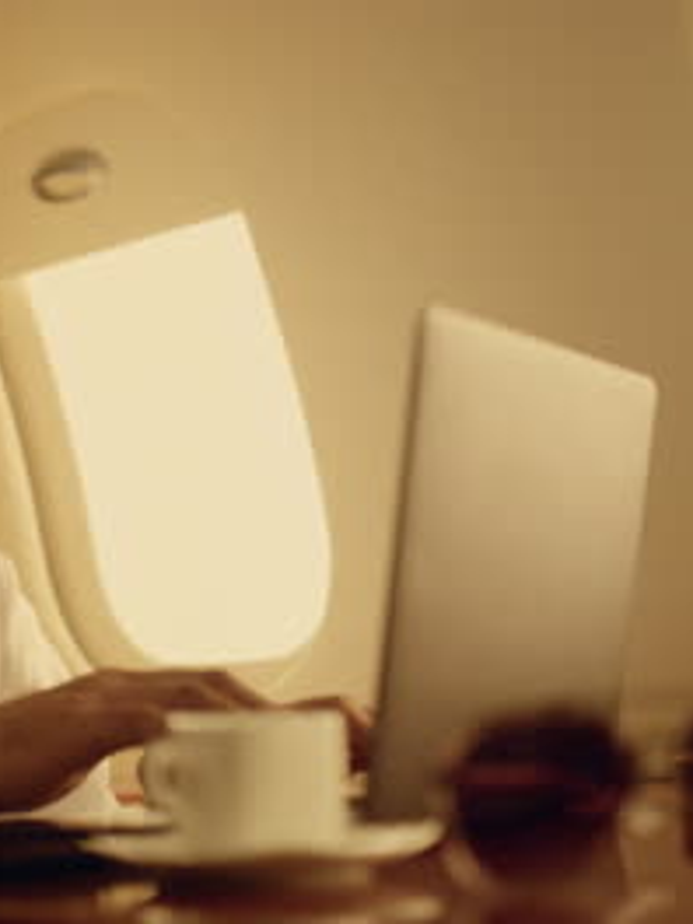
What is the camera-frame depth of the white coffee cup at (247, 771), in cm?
89.8
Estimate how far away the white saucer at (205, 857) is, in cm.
92.4
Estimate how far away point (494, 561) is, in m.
1.037
